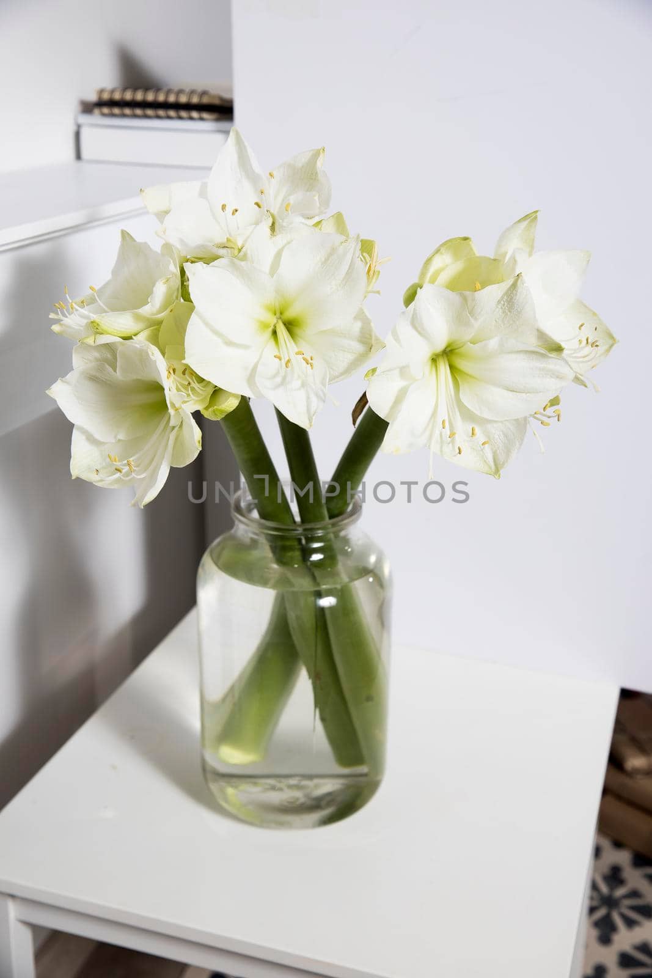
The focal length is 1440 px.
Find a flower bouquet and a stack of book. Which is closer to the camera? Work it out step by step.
Flower bouquet: pixel (288, 349), depth ≈ 97.8 cm
Stack of book: pixel (153, 125), depth ≈ 151.4 cm
Depths: 97.8 < 151.4
Closer to the camera: flower bouquet
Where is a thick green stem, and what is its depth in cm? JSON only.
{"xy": [341, 609], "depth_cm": 113.1}
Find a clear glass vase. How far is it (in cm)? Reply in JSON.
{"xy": [294, 669], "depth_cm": 114.9}
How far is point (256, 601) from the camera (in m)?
1.141
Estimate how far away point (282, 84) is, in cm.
132.9
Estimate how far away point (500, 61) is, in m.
1.255
